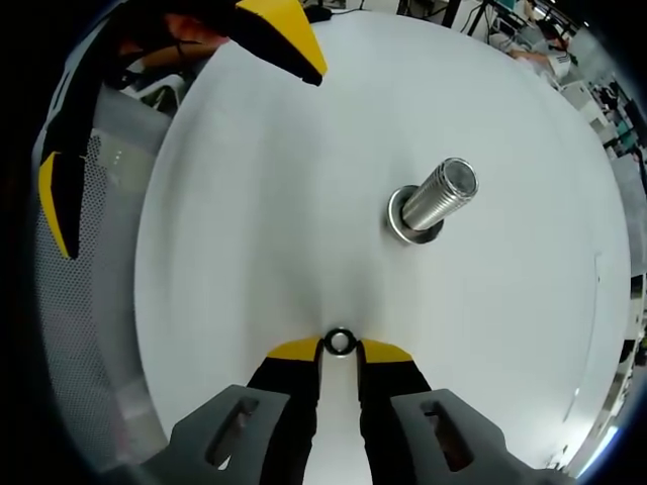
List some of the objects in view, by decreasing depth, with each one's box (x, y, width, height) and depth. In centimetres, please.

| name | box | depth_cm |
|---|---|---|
| metal washer | [386, 185, 58, 60] | 11.9 |
| silver metal bolt | [387, 158, 92, 86] | 10.2 |

